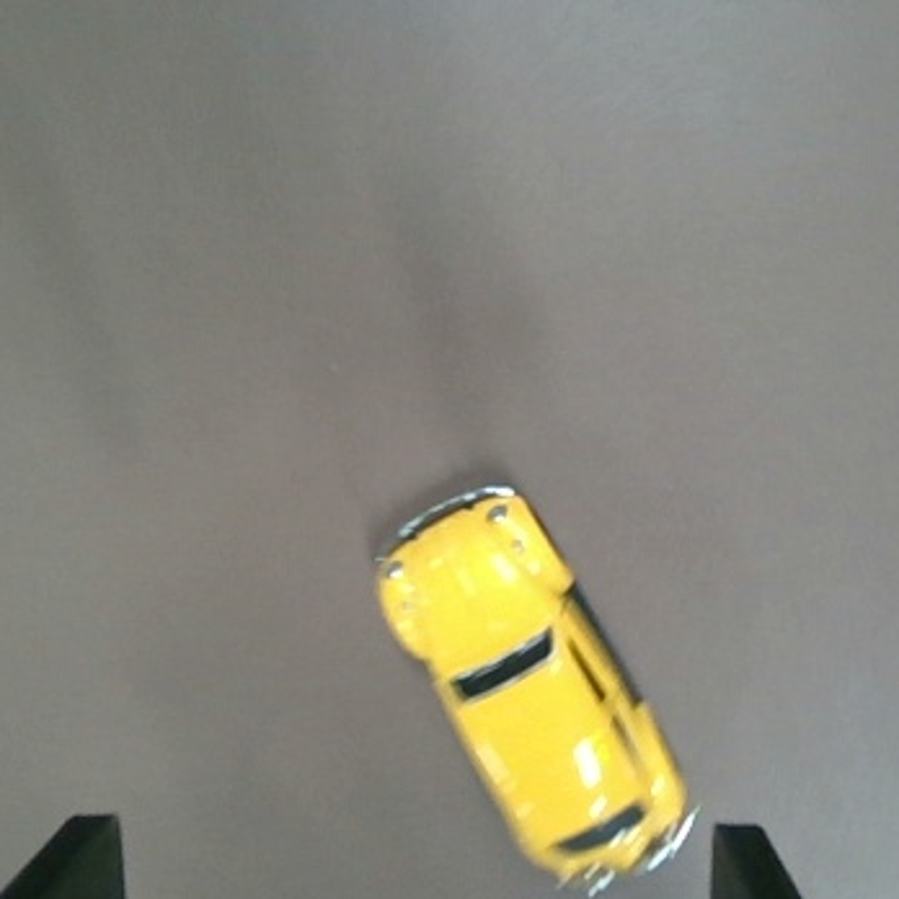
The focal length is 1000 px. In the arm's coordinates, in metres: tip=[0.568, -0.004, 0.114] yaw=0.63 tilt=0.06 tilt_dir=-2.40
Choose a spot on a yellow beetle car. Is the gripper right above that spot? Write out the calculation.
Yellow beetle car: pixel (481, 603)
Going straight down, the gripper lands at: (467, 675)
Gap right in the image ~ 0.004 m
Gap up in the image ~ 0.018 m
Image right, in the arm's axes = (cos(yaw), sin(yaw)) = (cos(0.63), sin(0.63)) = (0.808, 0.589)
Image up, in the arm's axes = (-sin(yaw), cos(yaw)) = (-0.589, 0.808)
Move = gap right * image right + gap up * image up = 0.004 * (0.808, 0.589) + 0.018 * (-0.589, 0.808) = (-0.007, 0.017) m
Target = tip + move = (0.568, -0.004) + (-0.007, 0.017) = (0.561, 0.013) m
Length of the move = sqrt((-0.007)**2 + 0.017**2) = 0.018 m
Lined up (within 0.02 m)? 0.018 < 0.02, so yes
